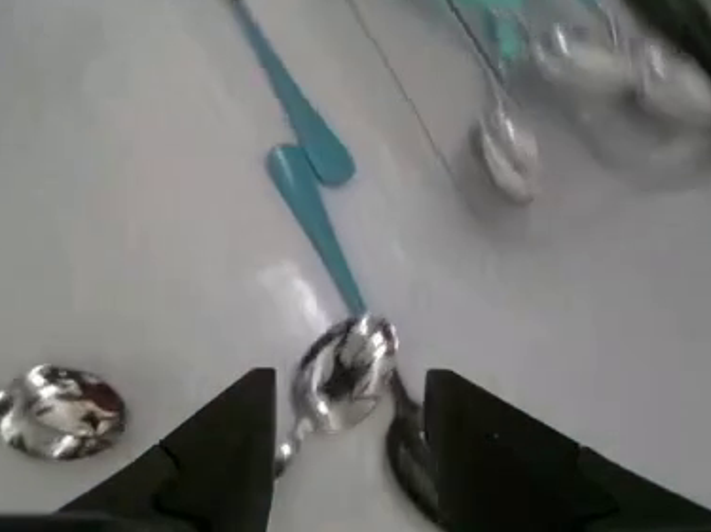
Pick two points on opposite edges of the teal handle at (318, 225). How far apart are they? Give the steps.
Actual size: about 9.5 cm
Edges: (278, 146), (362, 313)
Size in pixels = sqrt((362 - 278)^2 + (313 - 146)^2) = 187 px
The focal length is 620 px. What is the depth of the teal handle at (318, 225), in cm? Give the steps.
Distance = focal length * actual size / size in pixels = 620 * 9.5 / 187 = 31.5 cm
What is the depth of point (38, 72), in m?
0.315
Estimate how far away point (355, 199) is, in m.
0.312
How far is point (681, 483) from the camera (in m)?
0.287
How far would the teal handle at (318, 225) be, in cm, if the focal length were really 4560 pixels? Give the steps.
Distance = focal length * actual size / size in pixels = 4560 * 9.5 / 187 = 231.7 cm
